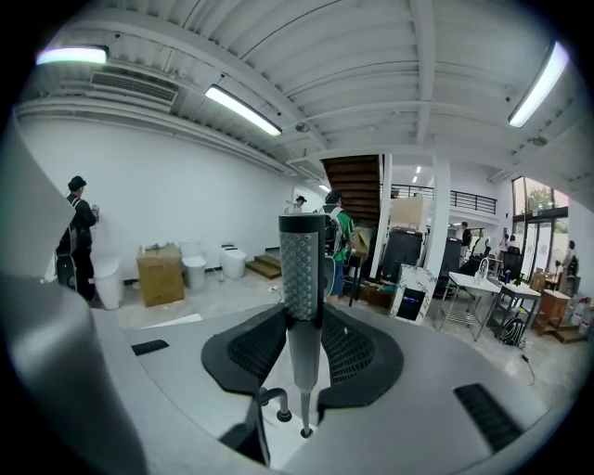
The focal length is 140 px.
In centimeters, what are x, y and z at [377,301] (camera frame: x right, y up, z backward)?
(128.4, -113.1, -208.6)

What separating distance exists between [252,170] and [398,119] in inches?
123.98

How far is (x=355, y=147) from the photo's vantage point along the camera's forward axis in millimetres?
2248

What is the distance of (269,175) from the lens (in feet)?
11.927

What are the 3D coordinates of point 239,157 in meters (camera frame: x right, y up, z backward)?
(-1.418, 1.801, -2.814)

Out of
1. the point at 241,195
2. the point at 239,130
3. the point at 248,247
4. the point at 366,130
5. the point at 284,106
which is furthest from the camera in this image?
the point at 248,247

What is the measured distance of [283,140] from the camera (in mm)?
2651

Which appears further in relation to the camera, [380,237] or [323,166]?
[323,166]

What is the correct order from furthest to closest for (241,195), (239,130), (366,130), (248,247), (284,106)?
(248,247) > (241,195) > (239,130) > (366,130) > (284,106)

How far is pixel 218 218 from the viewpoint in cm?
269.5

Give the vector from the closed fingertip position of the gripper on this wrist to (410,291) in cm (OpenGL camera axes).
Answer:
(141.4, -67.4, -136.4)

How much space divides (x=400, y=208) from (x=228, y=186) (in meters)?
4.291

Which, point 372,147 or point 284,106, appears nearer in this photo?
point 284,106

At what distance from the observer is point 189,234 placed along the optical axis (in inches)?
88.34

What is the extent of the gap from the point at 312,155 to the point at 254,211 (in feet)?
6.335

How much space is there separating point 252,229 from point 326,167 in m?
2.436

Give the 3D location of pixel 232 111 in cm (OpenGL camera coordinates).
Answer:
(-114.6, 205.3, -172.3)

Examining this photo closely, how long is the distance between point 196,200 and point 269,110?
6.749ft

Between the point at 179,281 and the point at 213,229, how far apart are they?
53.34 inches

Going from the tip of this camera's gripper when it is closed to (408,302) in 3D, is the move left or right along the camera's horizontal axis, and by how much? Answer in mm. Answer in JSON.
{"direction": "right", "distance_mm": 1417}

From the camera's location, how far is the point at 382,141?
199.4 cm

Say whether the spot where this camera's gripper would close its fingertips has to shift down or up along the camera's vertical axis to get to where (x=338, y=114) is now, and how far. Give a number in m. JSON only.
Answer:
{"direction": "up", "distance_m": 1.909}

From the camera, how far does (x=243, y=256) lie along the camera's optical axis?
2.656 meters

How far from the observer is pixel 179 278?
1.511 metres

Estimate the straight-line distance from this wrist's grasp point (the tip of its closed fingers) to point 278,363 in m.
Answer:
1.429

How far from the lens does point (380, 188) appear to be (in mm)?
3074

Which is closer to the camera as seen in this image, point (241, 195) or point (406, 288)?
point (406, 288)
